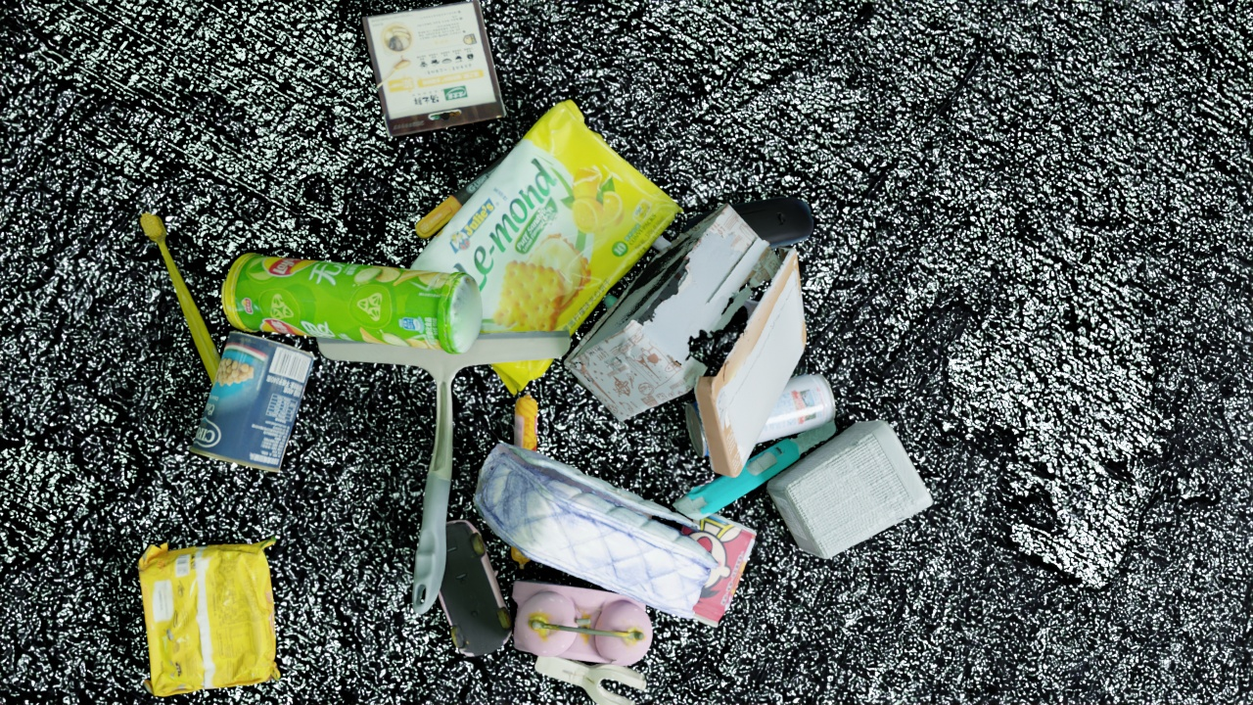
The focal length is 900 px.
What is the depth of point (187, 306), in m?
0.818
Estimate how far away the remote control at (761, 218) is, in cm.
89.9
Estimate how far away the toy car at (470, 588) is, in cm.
81.4
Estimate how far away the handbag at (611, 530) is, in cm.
75.3
